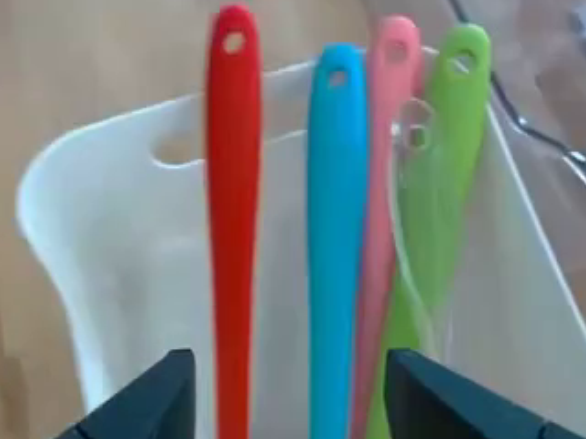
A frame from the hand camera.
How far forward of the tool tip is the red spatula at (233, 229), along the tool axis? 70 mm more.
from the fingertips, is the white rectangular plastic bin at (57, 229) under 200 mm away yes
Give me the side offset to the blue spatula at (332, 284), measured from the fingertips. It comes to 14 mm to the right.
Gripper needs to go left or right to reach the red spatula at (233, 229)? My answer: left.
In the end effector's frame, what's the up/down move from the current aim to the red spatula at (233, 229)? Go 8 mm up.
Distance the end effector must still advance to come level with the blue spatula at (332, 284)? 63 mm more.
